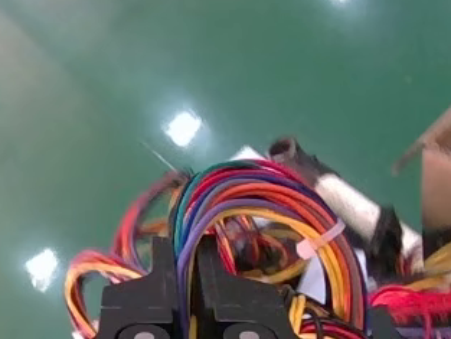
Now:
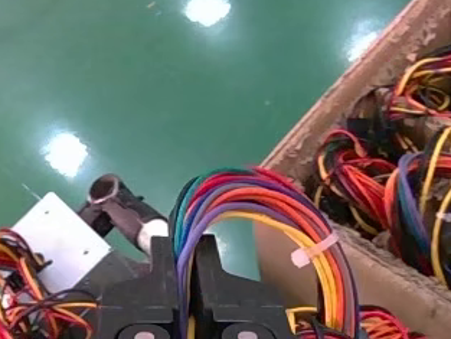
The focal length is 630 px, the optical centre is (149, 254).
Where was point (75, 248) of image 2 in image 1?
hidden
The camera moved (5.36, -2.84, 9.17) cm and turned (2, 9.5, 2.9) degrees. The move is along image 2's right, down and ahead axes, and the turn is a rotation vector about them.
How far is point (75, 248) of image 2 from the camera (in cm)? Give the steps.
Match in image 1: hidden, so can't triangulate
Depth ≈ 39.6 cm
